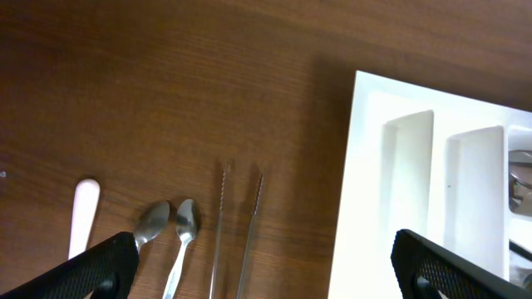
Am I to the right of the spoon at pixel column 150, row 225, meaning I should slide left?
yes
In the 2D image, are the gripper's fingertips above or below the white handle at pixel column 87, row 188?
below
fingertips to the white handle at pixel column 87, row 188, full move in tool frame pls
left 18.1 cm, then down 8.2 cm, then forward 15.5 cm
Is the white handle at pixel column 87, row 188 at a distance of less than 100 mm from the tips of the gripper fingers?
no
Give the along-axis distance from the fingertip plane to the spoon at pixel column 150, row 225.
13.4 cm
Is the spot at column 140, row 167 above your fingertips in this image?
yes
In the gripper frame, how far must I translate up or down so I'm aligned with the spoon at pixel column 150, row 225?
down 11.1 cm
